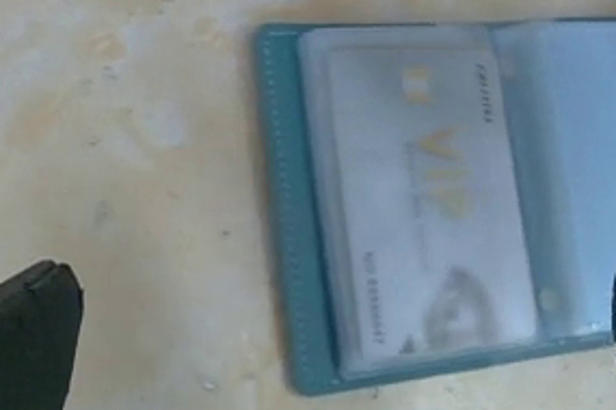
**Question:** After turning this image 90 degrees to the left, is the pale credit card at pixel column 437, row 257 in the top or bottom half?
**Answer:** top

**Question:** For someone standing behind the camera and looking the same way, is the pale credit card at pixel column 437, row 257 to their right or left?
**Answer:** right

